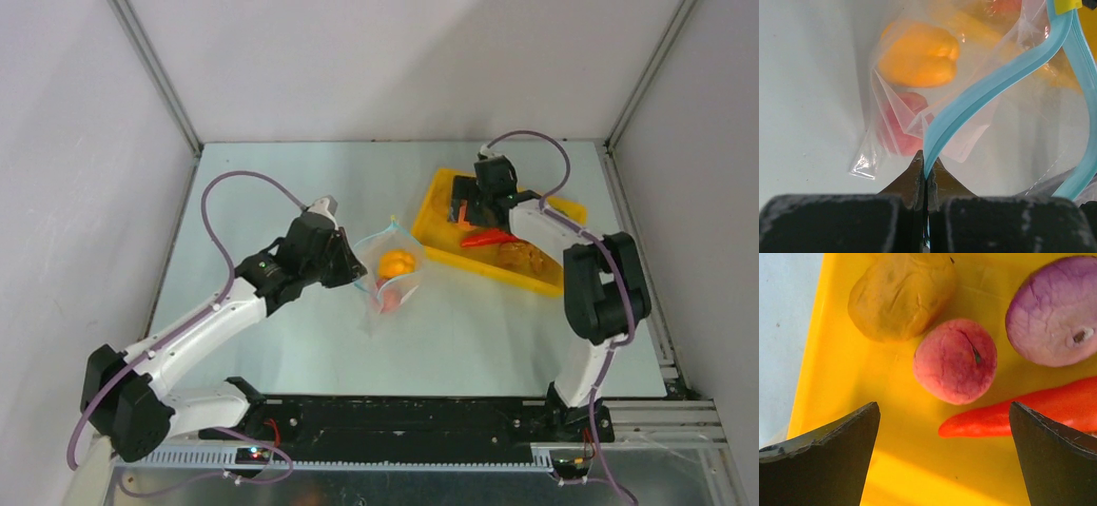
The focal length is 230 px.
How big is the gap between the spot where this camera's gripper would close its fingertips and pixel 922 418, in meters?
0.080

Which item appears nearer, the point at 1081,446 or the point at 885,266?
the point at 1081,446

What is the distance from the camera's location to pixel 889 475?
21.6 centimetres

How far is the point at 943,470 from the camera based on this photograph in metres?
0.227

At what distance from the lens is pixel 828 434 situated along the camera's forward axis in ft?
0.309

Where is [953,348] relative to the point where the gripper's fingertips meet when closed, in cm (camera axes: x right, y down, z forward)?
(0.6, -3.8, 0.0)

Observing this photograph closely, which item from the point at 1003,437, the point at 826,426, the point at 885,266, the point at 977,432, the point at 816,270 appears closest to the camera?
the point at 826,426

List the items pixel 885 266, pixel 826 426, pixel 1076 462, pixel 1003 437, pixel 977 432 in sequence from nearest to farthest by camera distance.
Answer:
pixel 1076 462
pixel 826 426
pixel 885 266
pixel 977 432
pixel 1003 437

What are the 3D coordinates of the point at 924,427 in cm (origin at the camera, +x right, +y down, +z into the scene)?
(-0.3, 4.7, 22.5)

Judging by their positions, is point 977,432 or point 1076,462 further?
point 977,432

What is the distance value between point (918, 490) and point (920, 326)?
14.9cm

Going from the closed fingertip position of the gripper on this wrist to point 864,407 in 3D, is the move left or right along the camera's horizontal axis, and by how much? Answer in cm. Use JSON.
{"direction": "left", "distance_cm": 4.7}

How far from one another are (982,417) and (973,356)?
0.060 m

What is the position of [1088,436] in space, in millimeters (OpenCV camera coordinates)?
(63, 23, 84)

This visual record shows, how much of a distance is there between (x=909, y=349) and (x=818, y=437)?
13.9 centimetres

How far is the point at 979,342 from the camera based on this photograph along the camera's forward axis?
0.154 metres

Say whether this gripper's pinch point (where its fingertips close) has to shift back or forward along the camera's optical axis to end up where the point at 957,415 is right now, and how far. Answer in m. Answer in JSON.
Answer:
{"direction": "forward", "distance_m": 0.050}

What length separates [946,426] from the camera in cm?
19.9

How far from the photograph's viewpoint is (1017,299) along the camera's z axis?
0.460 ft

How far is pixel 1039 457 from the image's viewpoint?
0.323 ft

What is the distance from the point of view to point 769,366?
0.266 metres

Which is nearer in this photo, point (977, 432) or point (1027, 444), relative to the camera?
point (1027, 444)

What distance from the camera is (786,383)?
0.263 m

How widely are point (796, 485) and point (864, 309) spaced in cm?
12.7

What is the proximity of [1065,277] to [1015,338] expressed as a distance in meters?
0.044

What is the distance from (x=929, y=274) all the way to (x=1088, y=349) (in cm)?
11.6

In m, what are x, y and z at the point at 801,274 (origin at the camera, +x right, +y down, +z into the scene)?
(-0.128, -0.107, 0.240)
